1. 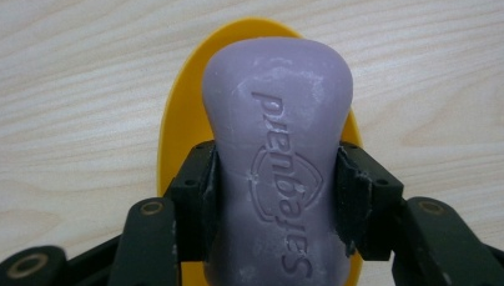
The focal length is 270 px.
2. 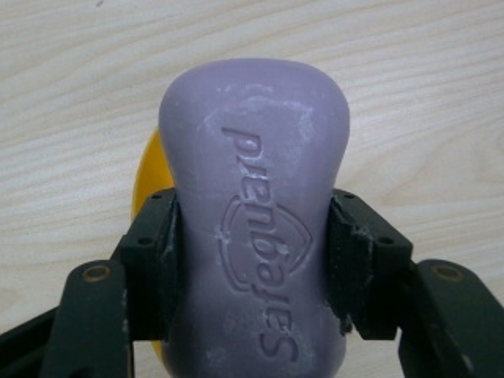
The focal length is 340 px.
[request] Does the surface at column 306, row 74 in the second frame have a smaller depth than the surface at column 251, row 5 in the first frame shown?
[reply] Yep.
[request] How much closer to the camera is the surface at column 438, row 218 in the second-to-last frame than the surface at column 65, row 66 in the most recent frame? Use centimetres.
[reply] 12.0
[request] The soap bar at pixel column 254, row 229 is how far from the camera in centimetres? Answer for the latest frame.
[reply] 8.1
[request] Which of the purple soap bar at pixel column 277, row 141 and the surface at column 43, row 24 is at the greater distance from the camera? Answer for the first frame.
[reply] surface at column 43, row 24
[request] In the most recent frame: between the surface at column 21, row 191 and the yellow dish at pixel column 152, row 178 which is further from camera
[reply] surface at column 21, row 191
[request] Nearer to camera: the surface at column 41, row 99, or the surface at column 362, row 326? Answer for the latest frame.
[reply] surface at column 362, row 326
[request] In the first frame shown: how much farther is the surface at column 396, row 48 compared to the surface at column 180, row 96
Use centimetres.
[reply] 6.3
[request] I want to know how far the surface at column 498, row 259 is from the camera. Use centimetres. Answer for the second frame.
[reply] 19.7
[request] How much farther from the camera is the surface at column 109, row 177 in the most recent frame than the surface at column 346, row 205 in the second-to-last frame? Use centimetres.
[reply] 9.7
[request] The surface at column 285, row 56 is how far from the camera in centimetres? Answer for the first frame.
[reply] 7.9
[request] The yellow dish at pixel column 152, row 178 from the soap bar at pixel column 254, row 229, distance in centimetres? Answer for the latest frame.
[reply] 5.3
